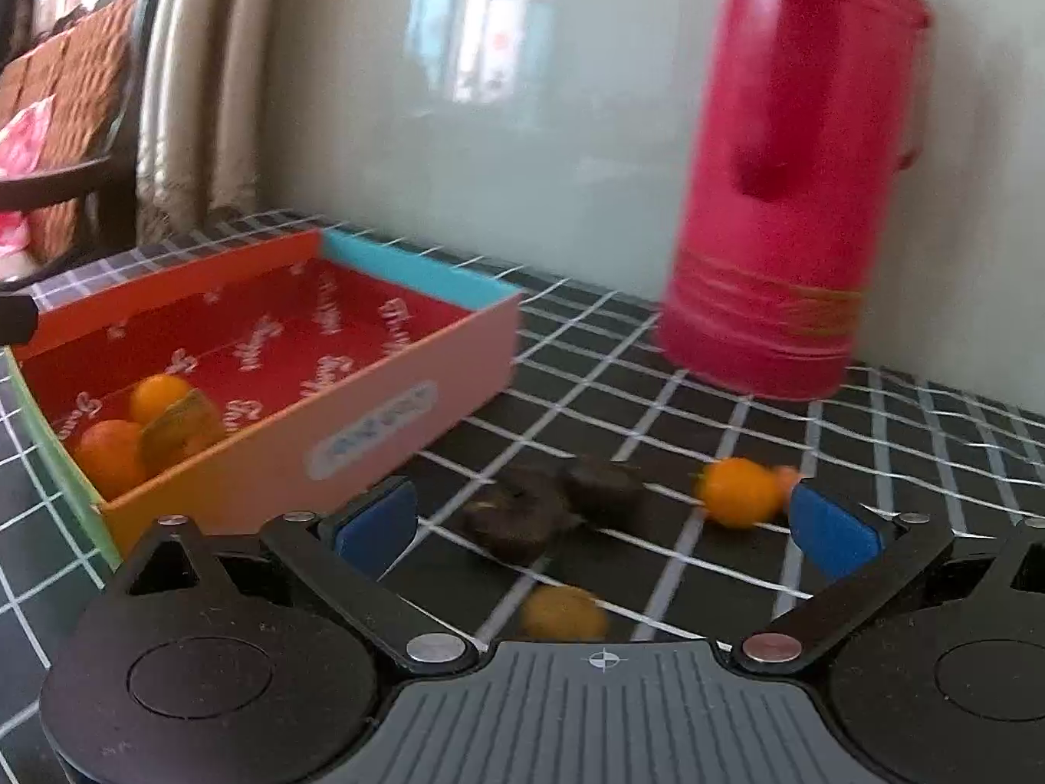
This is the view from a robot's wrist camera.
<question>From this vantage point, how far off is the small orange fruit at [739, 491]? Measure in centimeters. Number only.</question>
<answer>23</answer>
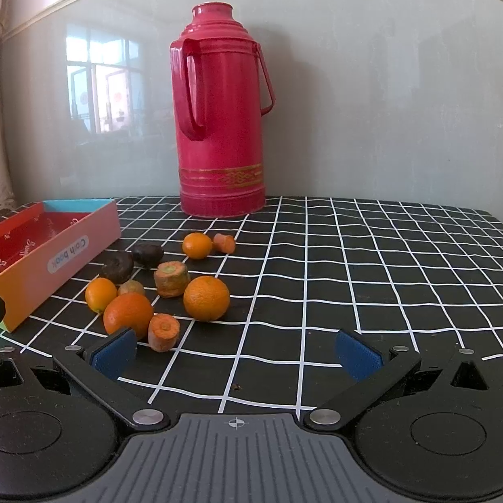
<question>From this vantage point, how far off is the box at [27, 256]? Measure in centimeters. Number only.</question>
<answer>25</answer>
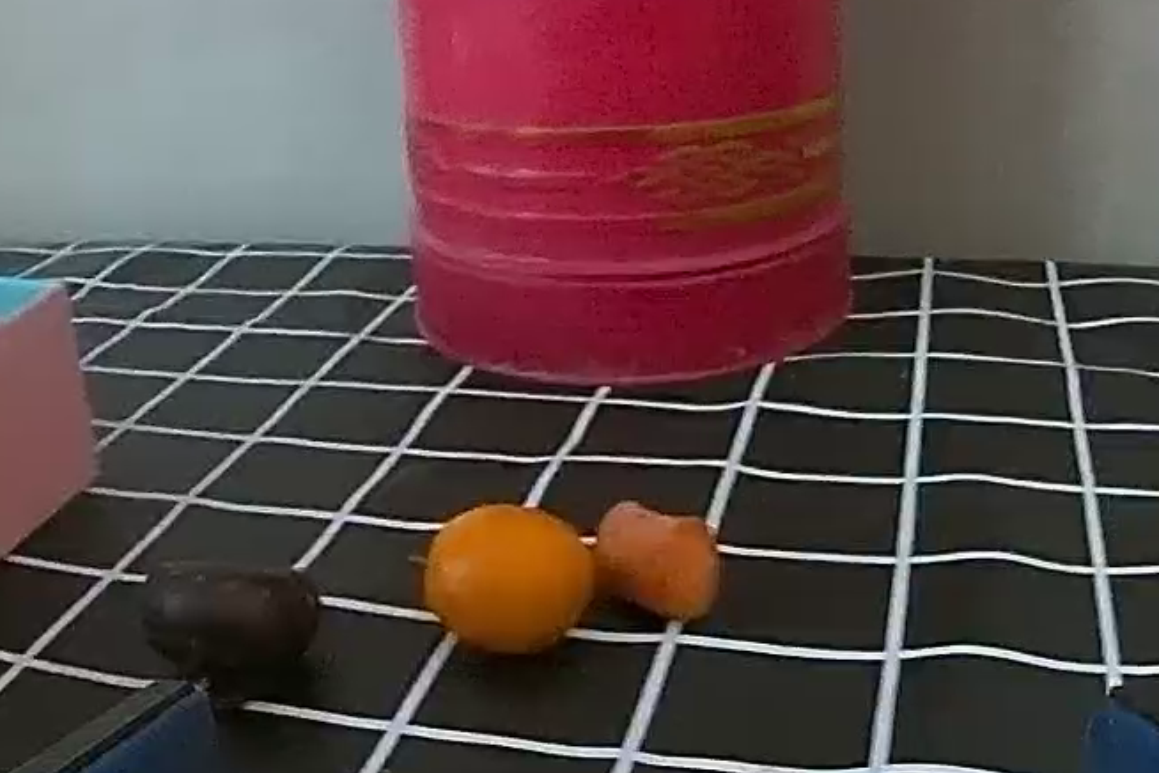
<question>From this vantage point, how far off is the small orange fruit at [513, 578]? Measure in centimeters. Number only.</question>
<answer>26</answer>
